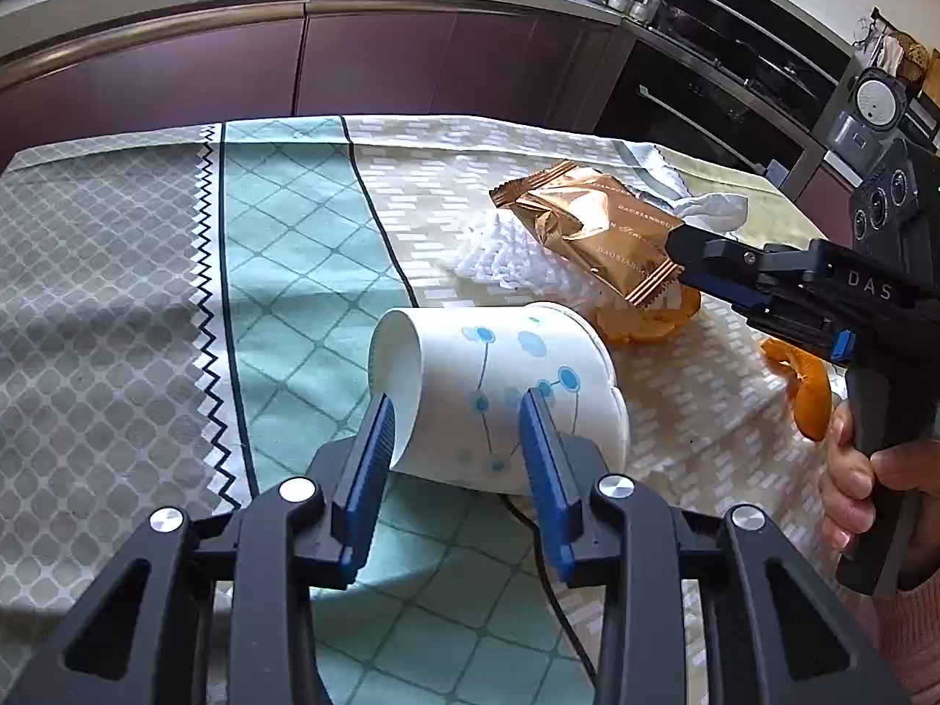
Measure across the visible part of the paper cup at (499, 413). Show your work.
Actual size ≈ 6.0 cm
Edges: (495, 308), (502, 492)
Size in the image = sqrt((502 - 495)^2 + (492 - 308)^2) = 184 px
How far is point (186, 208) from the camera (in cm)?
20.4
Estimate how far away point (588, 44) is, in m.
1.351
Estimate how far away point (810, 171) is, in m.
1.226
